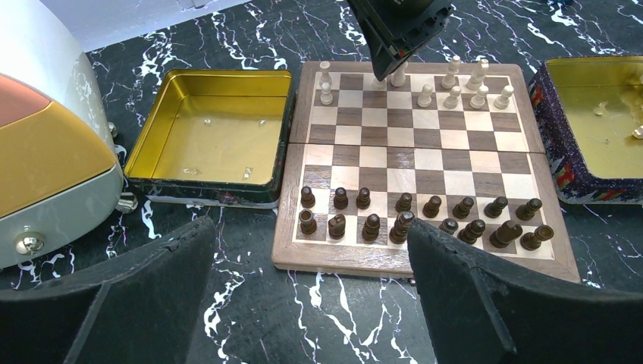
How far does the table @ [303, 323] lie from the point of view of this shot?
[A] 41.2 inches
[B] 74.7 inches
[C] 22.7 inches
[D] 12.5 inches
[D]

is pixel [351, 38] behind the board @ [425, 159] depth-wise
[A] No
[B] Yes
[B]

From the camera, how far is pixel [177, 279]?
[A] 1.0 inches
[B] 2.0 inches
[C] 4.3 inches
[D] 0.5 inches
[C]

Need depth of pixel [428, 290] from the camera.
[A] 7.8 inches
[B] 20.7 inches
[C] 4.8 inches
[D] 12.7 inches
[C]

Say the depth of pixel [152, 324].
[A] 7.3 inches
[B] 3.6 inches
[B]

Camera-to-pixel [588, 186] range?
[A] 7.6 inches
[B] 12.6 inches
[B]

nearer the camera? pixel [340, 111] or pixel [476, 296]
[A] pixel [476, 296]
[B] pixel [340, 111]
[A]

